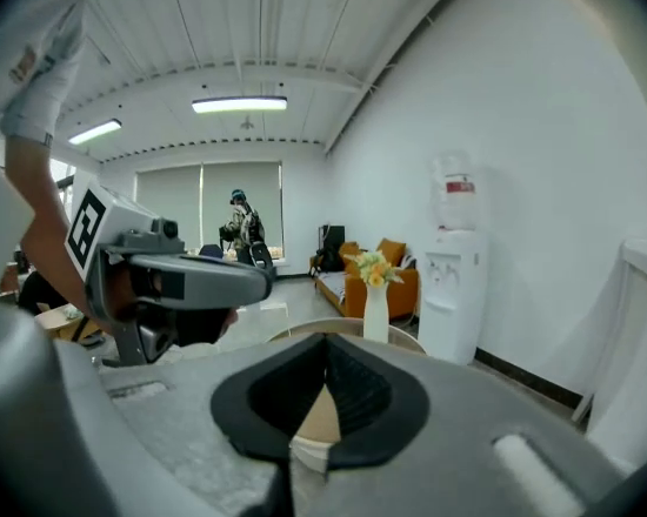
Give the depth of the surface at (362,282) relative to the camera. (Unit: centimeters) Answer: Roughly 142.4 centimeters.
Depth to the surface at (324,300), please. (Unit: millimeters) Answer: About 2627 millimeters.
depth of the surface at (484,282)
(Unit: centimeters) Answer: Approximately 86.4 centimeters.
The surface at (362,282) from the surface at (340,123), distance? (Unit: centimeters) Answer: 288.6 centimeters or so.
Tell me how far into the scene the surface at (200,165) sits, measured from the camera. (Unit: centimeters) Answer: Roughly 315.5 centimeters.
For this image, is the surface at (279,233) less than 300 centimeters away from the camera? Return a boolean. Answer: false
